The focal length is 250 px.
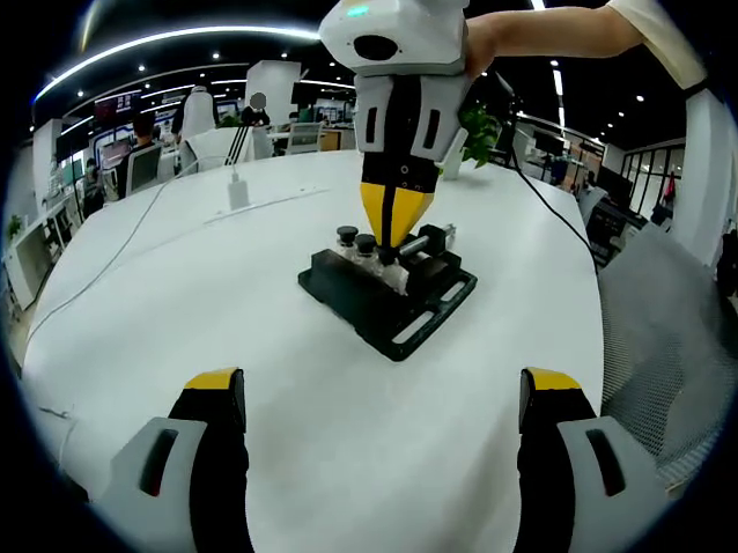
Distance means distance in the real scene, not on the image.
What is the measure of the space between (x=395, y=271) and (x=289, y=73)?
6066 mm

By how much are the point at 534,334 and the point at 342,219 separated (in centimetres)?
31.9

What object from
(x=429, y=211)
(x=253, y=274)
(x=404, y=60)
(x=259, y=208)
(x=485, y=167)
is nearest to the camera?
(x=404, y=60)

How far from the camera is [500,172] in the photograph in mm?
1173

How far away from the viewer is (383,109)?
137 millimetres

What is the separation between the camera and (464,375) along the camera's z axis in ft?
0.541

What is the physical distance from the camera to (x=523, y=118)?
3912 millimetres

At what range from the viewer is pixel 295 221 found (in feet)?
1.212

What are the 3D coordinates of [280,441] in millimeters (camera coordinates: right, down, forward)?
(-54, 100, 116)

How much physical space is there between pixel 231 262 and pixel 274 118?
5.223 metres

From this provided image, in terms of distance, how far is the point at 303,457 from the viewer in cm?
11.0

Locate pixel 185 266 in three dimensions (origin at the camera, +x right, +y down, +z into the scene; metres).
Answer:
(-0.235, -0.010, 0.248)

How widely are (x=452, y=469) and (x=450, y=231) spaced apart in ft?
0.874

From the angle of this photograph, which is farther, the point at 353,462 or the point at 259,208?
the point at 259,208

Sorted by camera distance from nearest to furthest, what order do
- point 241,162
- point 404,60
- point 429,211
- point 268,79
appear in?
point 404,60 < point 429,211 < point 241,162 < point 268,79

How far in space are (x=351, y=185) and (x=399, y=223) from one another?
0.453 metres

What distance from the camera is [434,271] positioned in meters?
0.233

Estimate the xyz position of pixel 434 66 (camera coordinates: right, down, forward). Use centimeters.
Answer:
(3.6, -11.9, 9.7)

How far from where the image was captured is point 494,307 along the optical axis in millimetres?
232

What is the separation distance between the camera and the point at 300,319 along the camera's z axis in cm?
20.3

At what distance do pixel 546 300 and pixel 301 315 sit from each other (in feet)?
0.922

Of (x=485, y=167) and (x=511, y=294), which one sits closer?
(x=511, y=294)

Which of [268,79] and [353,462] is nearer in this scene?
[353,462]
